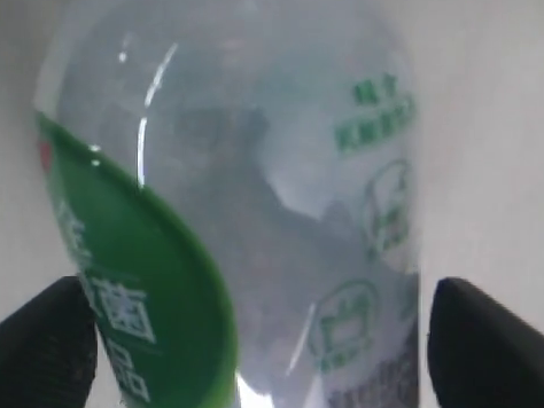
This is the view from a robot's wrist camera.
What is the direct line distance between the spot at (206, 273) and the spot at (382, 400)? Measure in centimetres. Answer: About 3.7 centimeters
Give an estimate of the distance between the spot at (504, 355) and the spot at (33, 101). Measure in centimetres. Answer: About 10.5 centimeters
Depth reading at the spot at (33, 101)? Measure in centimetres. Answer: About 12.3 centimeters
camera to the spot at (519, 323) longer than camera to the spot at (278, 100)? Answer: Yes
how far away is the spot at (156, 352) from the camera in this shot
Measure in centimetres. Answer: About 8.2 centimeters
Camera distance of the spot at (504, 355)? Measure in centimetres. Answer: About 9.0 centimeters
